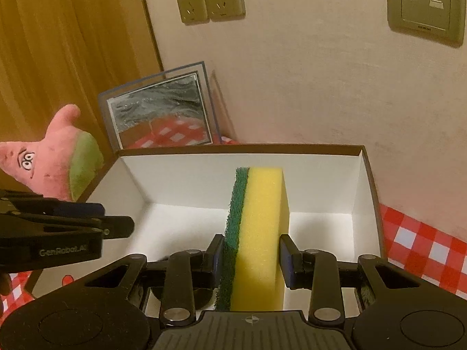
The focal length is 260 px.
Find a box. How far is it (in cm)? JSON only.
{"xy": [175, 193], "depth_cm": 38.2}
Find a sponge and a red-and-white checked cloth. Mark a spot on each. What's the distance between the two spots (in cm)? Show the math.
Sponge: pixel (251, 283), depth ≈ 11.2 cm
Red-and-white checked cloth: pixel (432, 255), depth ≈ 26.3 cm
Gap across the image ≈ 24.3 cm
Depth gap = 26.3 - 11.2 = 15.1 cm
Straight-line distance = sqrt(gap across the image^2 + depth gap^2) = sqrt(24.3^2 + 15.1^2) = 28.6 cm
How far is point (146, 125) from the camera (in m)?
0.45
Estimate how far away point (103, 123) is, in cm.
51.0
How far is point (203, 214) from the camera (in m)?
0.39
